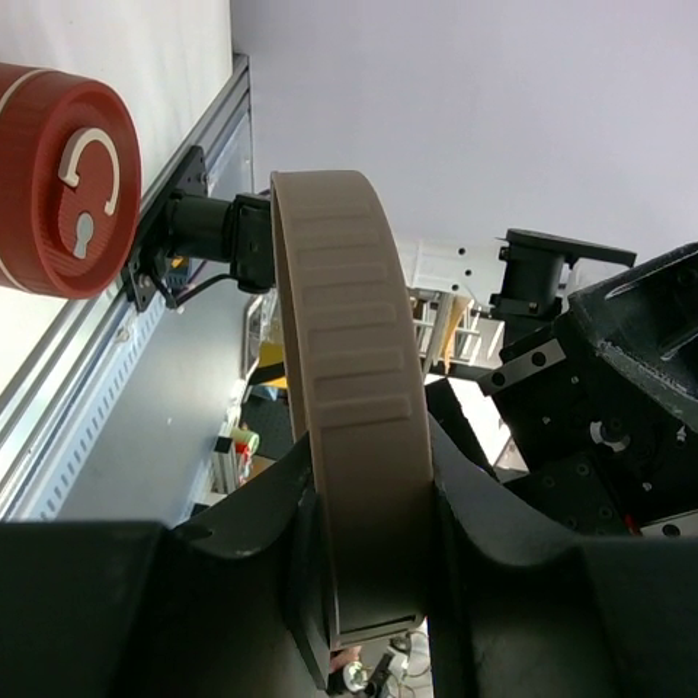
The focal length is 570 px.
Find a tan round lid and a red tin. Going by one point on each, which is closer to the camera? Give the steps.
Tan round lid: pixel (349, 393), depth ~ 9.1 cm
Red tin: pixel (22, 175), depth ~ 24.8 cm
Depths: 9.1 < 24.8
Closer to the camera: tan round lid
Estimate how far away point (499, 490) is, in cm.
9.1
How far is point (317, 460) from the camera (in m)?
0.091
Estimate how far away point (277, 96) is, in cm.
78.5
